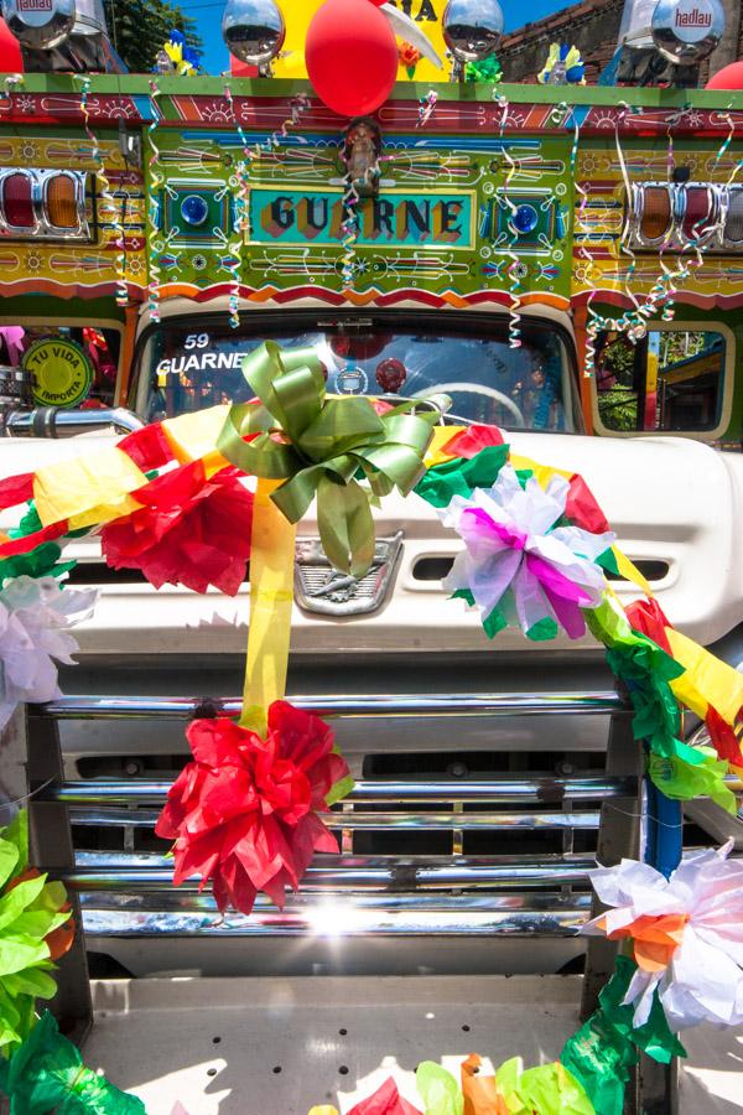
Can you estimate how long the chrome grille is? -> 118 centimeters
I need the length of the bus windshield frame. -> 158 centimeters
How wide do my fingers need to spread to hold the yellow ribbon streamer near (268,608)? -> 7 centimeters
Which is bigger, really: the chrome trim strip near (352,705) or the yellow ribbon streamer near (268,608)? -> the chrome trim strip
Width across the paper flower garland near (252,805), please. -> 34 centimeters
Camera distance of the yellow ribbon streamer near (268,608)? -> 193 centimeters
